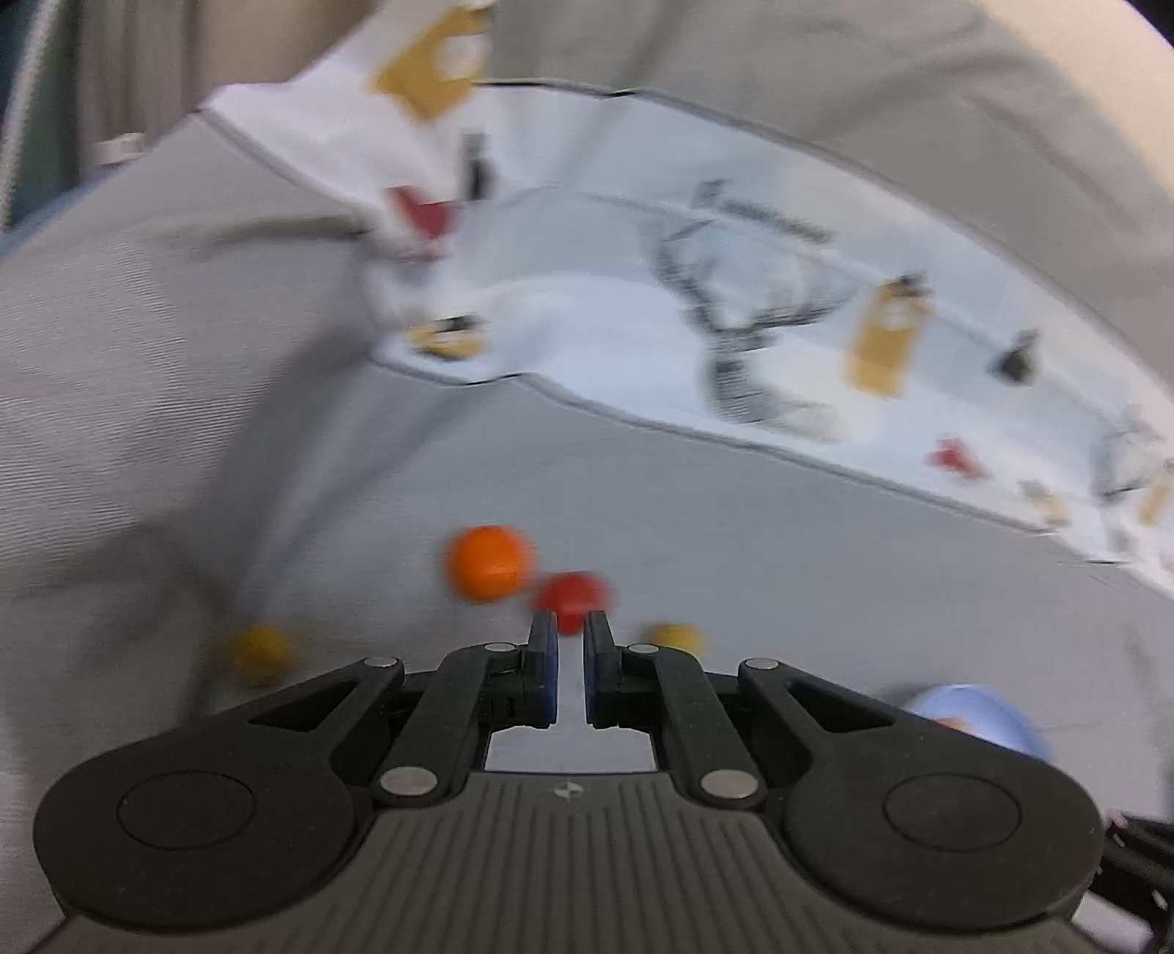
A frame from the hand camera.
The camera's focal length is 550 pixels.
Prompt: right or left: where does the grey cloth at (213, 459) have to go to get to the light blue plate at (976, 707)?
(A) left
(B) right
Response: B

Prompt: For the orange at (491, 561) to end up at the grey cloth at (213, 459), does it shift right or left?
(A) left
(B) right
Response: A

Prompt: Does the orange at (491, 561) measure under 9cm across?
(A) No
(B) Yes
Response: B

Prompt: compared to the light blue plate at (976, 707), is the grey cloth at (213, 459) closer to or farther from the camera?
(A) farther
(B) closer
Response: B

